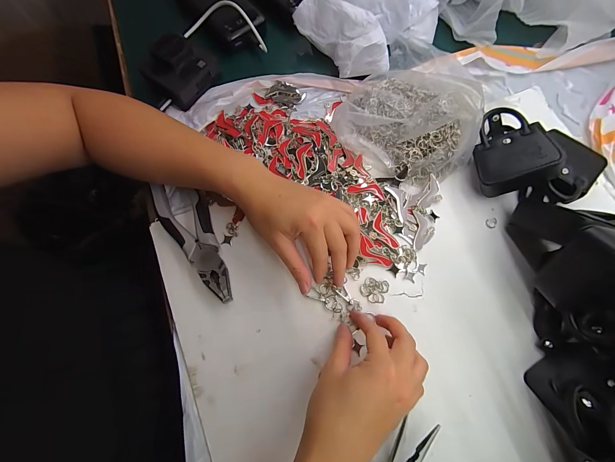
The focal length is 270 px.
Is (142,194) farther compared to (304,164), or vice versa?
(142,194)

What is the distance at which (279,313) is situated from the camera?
309mm

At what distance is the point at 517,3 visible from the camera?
41.6cm

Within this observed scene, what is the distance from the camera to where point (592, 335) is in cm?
25.0

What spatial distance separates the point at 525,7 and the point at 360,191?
1.341 feet

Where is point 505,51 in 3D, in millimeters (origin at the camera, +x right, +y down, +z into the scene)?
(288, -260, 398)

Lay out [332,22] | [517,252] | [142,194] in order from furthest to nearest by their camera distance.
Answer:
1. [142,194]
2. [332,22]
3. [517,252]

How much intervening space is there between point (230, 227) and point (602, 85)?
563 millimetres

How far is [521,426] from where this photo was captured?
0.281 m

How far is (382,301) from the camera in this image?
0.309 metres

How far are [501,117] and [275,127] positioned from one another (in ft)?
0.954

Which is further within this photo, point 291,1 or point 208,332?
point 291,1

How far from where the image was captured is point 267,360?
11.41 inches

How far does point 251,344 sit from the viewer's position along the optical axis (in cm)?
29.3

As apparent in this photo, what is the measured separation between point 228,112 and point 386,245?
272 mm

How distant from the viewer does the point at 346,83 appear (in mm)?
388

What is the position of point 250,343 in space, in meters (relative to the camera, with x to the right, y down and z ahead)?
(-0.061, 0.121, 0.293)

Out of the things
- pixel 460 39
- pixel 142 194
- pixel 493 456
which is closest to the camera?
pixel 493 456

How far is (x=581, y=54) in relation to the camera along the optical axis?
405 mm

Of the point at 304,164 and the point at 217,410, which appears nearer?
the point at 217,410

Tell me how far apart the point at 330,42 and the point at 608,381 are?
19.55 inches

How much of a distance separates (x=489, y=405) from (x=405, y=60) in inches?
17.39

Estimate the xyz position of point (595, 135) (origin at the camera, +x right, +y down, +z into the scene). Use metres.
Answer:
(0.386, -0.128, 0.367)
